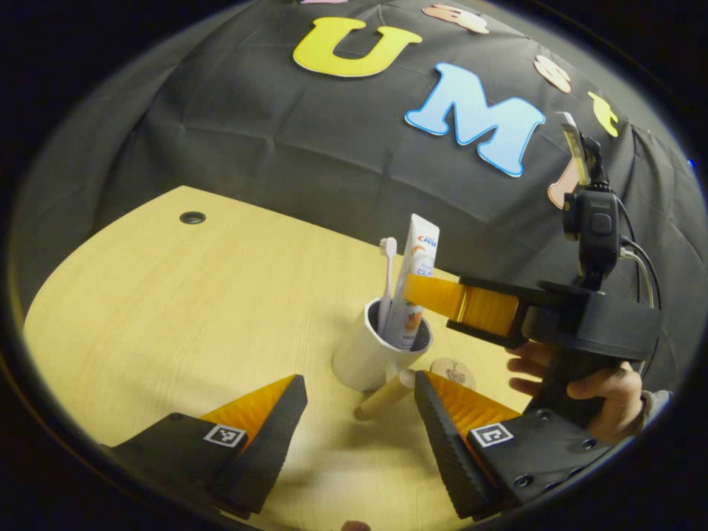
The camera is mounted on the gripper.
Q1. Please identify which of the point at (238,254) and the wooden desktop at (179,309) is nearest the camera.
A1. The wooden desktop at (179,309) is the nearer one.

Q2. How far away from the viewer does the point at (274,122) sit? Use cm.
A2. The point at (274,122) sits about 46.2 cm away.

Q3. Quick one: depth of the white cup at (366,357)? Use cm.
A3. About 21.8 cm from the camera.

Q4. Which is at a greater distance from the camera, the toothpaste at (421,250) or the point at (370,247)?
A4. That would be the point at (370,247).

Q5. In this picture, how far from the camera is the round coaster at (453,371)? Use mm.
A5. Maybe 330 mm.

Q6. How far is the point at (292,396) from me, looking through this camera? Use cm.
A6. 11.5 cm from the camera.

